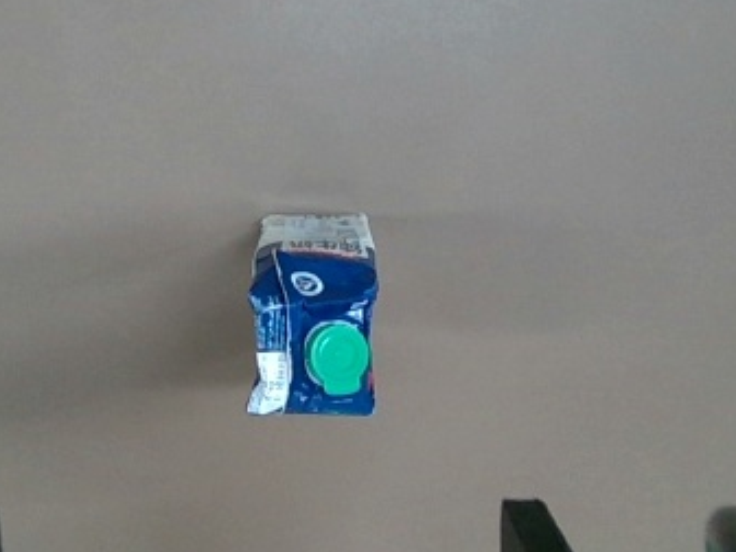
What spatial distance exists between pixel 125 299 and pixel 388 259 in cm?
19.6

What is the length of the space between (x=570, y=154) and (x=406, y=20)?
15.2 centimetres

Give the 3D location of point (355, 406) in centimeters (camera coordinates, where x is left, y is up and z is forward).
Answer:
(0.7, -6.6, 44.0)

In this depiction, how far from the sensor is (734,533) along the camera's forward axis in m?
0.182

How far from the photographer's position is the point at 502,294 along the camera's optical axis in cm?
63.7

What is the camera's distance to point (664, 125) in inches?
24.25

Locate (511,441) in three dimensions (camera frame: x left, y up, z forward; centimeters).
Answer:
(-10.8, -12.4, 66.4)

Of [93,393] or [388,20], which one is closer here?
[388,20]

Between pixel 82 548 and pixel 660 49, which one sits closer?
pixel 660 49

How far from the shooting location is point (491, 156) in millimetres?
613

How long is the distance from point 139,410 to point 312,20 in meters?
0.316

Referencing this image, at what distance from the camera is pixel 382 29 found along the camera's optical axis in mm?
586

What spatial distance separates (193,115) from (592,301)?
1.056ft

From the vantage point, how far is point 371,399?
1.460 feet

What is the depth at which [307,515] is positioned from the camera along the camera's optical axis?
667mm

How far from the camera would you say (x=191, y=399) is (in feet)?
2.097

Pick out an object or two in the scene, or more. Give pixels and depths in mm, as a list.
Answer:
- milk (314,345): 426 mm
